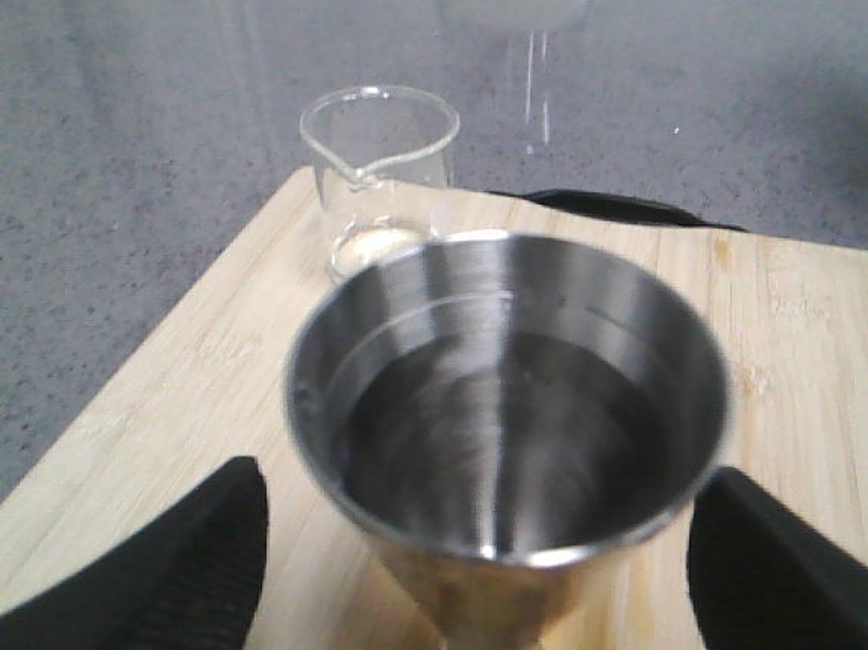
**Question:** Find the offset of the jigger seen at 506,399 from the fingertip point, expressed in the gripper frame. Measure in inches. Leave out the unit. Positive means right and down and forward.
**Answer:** [+0.2, -0.6, +0.4]

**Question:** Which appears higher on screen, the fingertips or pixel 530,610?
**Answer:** the fingertips

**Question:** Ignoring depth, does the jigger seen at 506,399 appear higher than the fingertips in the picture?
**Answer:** yes

